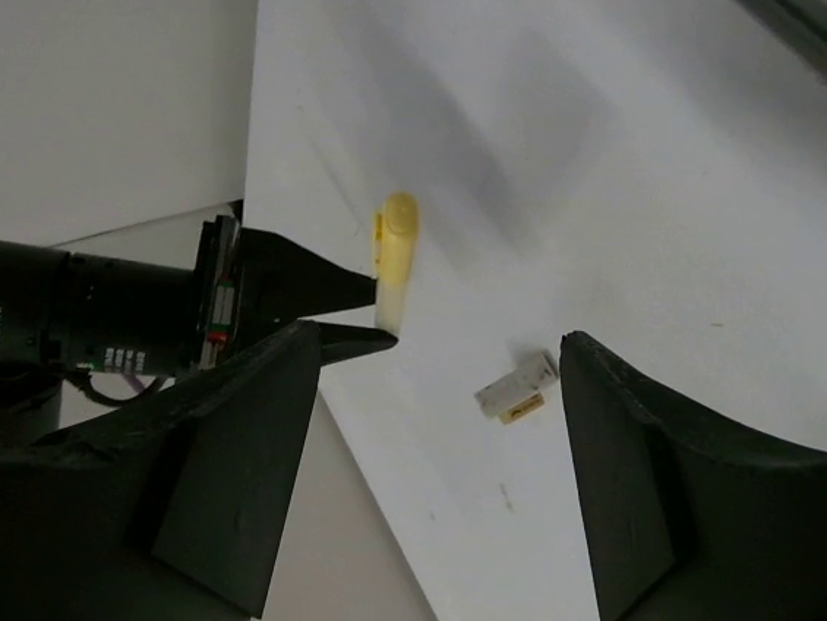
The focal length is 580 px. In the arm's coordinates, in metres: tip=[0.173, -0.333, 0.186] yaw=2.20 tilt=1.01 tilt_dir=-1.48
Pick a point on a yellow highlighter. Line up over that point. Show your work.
Yellow highlighter: at (397, 218)
Going straight down, the gripper lands at: (778, 214)
Offset right in the image ≈ -0.074 m
Offset up in the image ≈ 0.005 m
Image right, in the arm's axes = (cos(yaw), sin(yaw)) = (cos(2.20), sin(2.20)) = (-0.589, 0.808)
Image up, in the arm's axes = (-sin(yaw), cos(yaw)) = (-0.808, -0.589)
Move = offset right · image right + offset up · image up = -0.074 · (-0.589, 0.808) + 0.005 · (-0.808, -0.589) = (0.040, -0.063) m
Target = tip + move = (0.173, -0.333) + (0.040, -0.063) = (0.213, -0.396) m
Length of the move = √(0.040² + (-0.063)²) = 0.075 m
Already lined up (within 0.02 m)? 0.075 ≥ 0.02, so no
